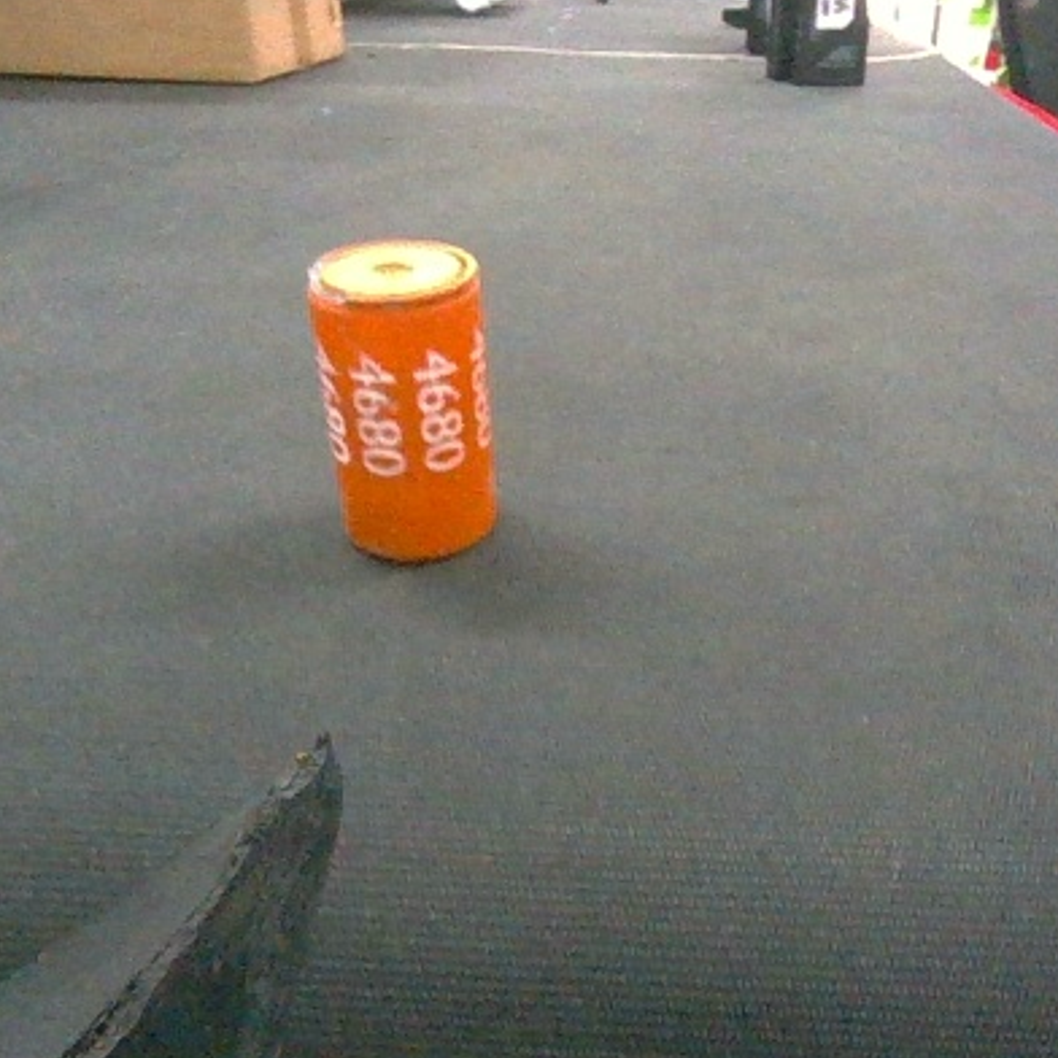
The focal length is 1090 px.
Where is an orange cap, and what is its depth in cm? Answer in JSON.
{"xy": [403, 406], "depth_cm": 29.3}
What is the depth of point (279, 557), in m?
0.320
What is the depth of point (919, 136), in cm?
94.0
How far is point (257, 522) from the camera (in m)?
0.337
